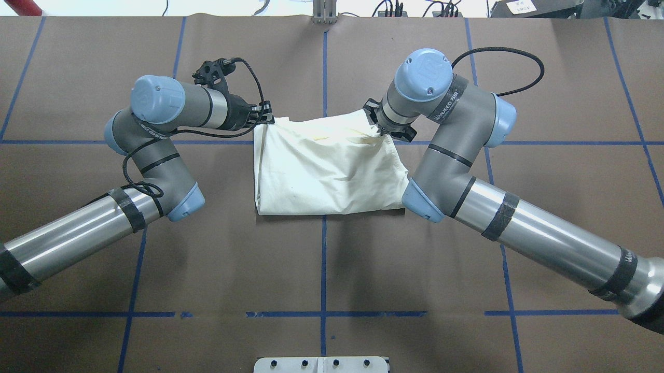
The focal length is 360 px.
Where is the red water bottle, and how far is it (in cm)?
(22, 8), 112.3 cm
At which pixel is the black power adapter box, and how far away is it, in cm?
(501, 9), 112.2 cm
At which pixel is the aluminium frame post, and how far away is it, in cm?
(324, 11), 99.2 cm
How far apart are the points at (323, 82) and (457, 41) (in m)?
0.402
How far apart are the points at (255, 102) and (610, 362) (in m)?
0.976
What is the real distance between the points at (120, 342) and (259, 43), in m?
0.794
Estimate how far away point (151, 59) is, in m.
0.981
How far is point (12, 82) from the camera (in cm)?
94.0
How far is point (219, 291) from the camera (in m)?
0.768
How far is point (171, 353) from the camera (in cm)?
72.8
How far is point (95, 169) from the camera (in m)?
0.862
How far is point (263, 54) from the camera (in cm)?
99.0
